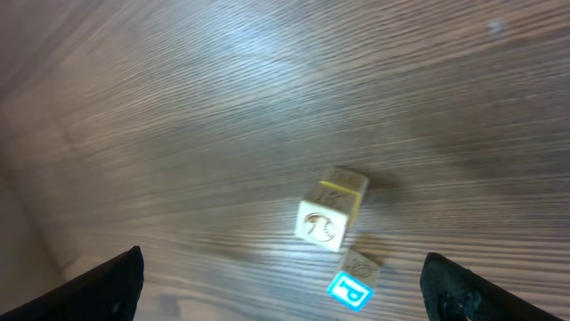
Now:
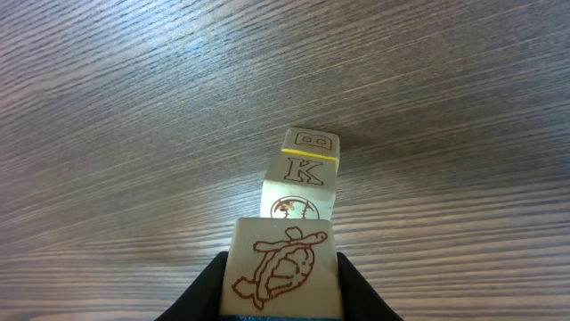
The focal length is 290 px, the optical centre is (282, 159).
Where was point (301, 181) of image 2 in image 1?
[327, 204]
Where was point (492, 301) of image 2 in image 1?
out of view
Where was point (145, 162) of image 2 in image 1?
[228, 177]
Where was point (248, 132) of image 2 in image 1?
[302, 165]
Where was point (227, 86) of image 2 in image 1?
[291, 131]
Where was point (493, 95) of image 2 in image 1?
[493, 162]
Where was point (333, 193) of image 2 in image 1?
[347, 216]
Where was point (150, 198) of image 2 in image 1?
[227, 203]
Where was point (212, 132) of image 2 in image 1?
[277, 162]
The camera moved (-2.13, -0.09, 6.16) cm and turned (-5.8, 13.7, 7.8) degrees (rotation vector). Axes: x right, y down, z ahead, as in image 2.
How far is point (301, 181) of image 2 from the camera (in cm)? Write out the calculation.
Match in image 1: (327, 204)
Lens distortion: small
Corrected for the turn = (327, 204) rotated by (5.8, -13.7, -7.8) degrees = (261, 172)
Disparity in x = 261 - 301 = -40 px
Pixels from centre = 261 - 282 = -21 px
Depth = (focal length · move right - pixels from centre · move ahead) / disparity = (290 · (-2.13) - (-21) · 6.16) / (-40) = (-617.7 - (-129.36)) / (-40) = -488.34 / (-40) = 12.2 cm
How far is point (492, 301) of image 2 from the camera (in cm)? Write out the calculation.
Match in image 1: out of view, so can't triangulate
Depth by eye ≈ 20.6 cm
